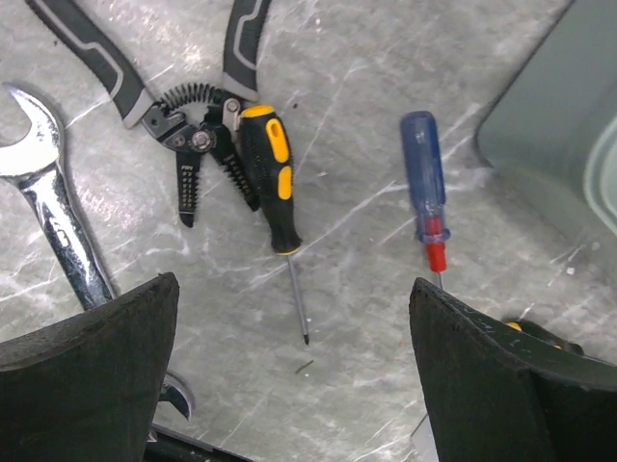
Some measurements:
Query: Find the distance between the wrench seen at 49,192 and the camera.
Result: Approx. 21.4 cm
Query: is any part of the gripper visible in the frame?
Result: Yes, two dark gripper fingers show at the bottom.
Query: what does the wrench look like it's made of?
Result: Shiny metal, probably steel
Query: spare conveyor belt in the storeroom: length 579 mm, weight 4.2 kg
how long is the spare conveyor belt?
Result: 579 mm
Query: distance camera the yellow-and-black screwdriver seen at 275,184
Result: Approx. 22.2 cm
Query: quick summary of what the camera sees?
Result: Some hand tools, including a wrench, pliers-like cutters and screwdrivers, lie on a speckled grey surface beside a grey-green object, with two dark gripper fingers in front.
